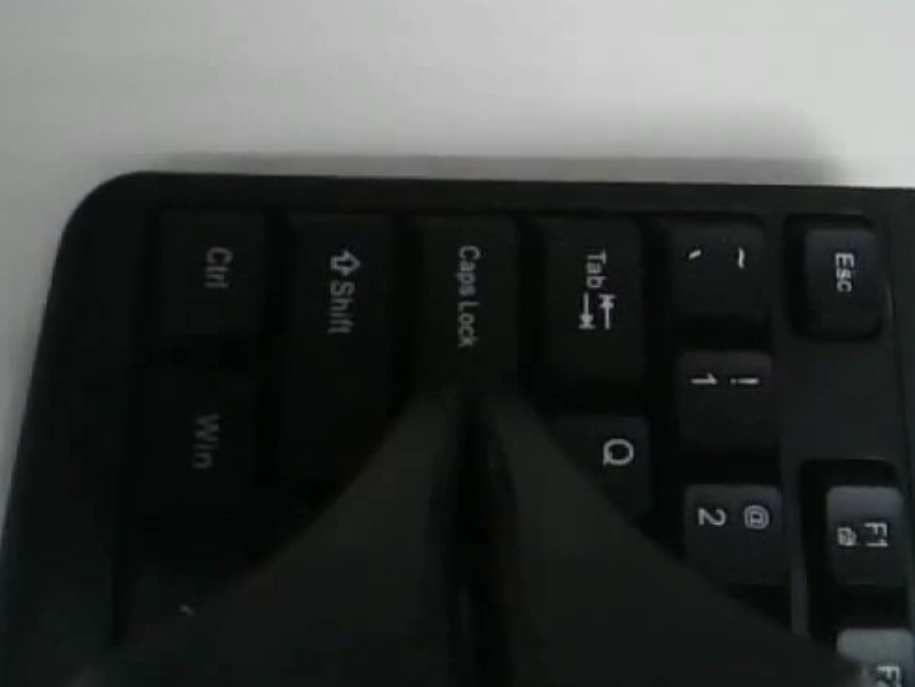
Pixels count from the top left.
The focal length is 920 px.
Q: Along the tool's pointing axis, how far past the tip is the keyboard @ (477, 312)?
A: 2.5 cm
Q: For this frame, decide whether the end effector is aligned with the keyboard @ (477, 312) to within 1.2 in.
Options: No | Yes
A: Yes
